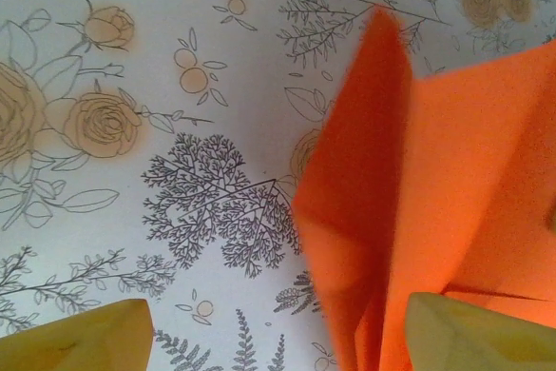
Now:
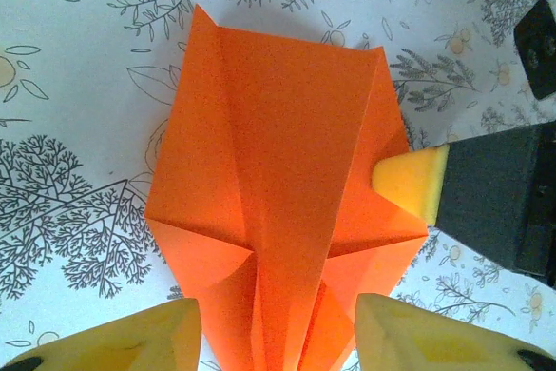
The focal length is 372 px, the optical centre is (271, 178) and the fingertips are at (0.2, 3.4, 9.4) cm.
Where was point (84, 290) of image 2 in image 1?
[234, 269]
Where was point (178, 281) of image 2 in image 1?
[307, 269]
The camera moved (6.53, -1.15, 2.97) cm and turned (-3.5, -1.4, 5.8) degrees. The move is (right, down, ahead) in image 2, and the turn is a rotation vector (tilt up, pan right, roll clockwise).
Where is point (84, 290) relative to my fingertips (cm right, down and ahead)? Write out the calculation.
Match in image 1: (234, 269)
Lens distortion: small
Without the rotation = (234, 269) rotated by (3.5, 1.4, -5.8) degrees = (252, 248)
Parallax in x = 252 - 84 = 168 px
Pixels from centre = 252 - 271 = -19 px
Depth = (focal length * move right - pixels from centre * move ahead) / parallax = (372 * 6.53 - (-19) * 2.97) / 168 = (2429.16 - (-56.43)) / 168 = 2485.59 / 168 = 14.8 cm
Right of the camera = (x - centre x) * depth / focal length = (84 - 271) * 14.8 / 372 = -7.4 cm
Down from the camera = (y - centre y) * depth / focal length = (290 - 178) * 14.8 / 372 = 4.5 cm
Offset = (right, down, depth) - fingertips = (-7.4, 4.5, 14.8) - (0.2, 3.4, 9.4) = (-7.6, 1.1, 5.4) cm
Would the fingertips close on that exact spot? no
